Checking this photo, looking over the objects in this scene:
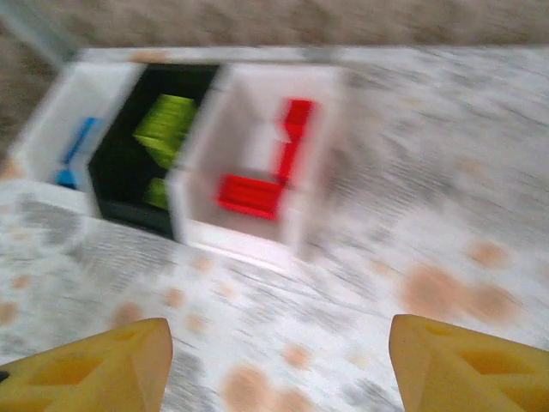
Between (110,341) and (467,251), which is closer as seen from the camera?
(110,341)

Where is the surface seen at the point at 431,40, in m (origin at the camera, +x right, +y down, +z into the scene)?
(0.176, -0.189, 0.380)

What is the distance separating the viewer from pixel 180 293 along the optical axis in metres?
0.336

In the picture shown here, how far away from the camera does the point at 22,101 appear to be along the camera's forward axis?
0.601 meters

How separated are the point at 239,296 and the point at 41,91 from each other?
595mm

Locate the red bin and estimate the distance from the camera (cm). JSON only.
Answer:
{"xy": [258, 172], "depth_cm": 36.4}

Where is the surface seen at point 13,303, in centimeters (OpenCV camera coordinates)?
(-31.6, 11.7, 39.7)

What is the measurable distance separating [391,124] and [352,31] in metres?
0.145

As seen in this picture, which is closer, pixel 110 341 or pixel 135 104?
pixel 110 341

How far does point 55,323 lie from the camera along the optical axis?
1.205 feet

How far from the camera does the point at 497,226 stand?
0.898 feet

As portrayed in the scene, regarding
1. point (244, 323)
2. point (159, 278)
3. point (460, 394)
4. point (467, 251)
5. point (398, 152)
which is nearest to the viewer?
point (460, 394)

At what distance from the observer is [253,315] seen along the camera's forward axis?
0.305 m

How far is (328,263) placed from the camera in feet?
0.995

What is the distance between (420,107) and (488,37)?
11.2 cm

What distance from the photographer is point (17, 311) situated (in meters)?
0.390

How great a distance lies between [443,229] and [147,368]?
271mm

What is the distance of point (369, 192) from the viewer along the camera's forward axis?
1.051ft
